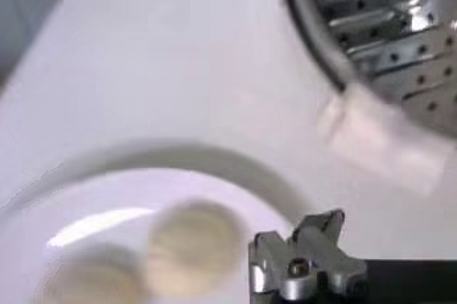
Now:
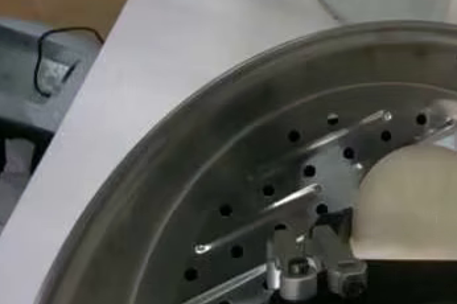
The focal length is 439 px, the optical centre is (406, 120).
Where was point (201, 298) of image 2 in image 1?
out of view
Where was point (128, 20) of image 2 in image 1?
out of view
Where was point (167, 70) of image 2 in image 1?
out of view
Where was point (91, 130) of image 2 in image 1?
out of view
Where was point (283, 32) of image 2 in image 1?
out of view
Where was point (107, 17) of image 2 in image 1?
out of view
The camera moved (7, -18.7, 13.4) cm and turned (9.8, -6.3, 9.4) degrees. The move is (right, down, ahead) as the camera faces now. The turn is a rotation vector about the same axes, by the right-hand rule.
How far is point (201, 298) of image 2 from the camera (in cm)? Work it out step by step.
Same point in image 1: out of view, so can't triangulate
Depth by eye ≈ 22.5 cm
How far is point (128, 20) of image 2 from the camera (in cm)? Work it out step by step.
Same point in image 1: out of view, so can't triangulate
Depth by eye ≈ 40.4 cm
